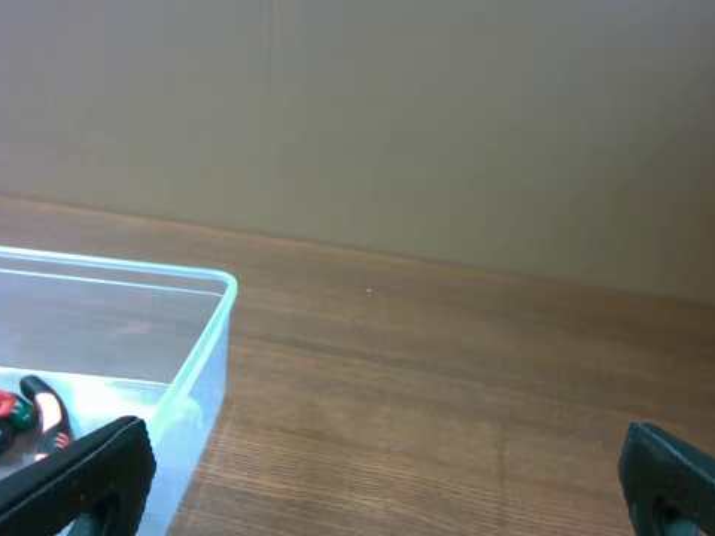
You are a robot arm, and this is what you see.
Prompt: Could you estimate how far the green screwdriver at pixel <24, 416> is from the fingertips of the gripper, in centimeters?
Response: 31.3 cm

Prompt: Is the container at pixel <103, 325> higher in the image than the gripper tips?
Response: yes

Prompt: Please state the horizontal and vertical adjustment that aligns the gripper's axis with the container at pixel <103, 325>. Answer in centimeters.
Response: left 20.2 cm, down 10.9 cm

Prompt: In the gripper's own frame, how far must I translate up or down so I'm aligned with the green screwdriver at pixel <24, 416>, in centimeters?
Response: down 14.0 cm

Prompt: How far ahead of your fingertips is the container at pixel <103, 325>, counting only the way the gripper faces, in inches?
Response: 8.6 in

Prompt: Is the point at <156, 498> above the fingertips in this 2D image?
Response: no

